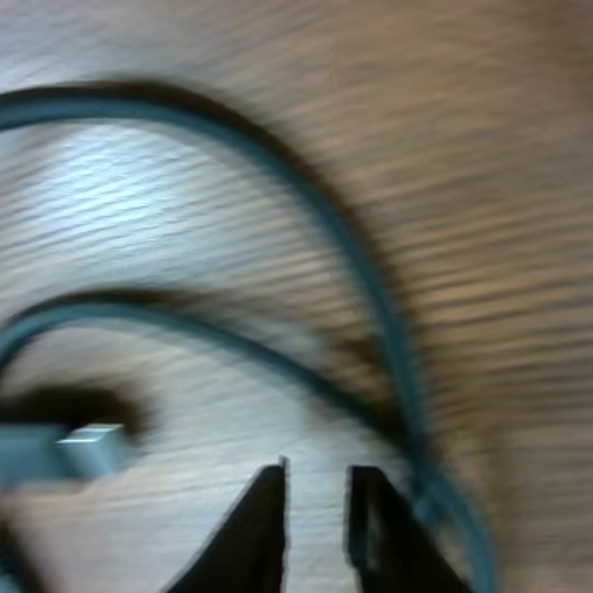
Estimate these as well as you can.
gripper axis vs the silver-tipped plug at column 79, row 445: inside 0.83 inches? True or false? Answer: False
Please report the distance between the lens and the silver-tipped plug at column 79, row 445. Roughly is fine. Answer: Approximately 4 inches
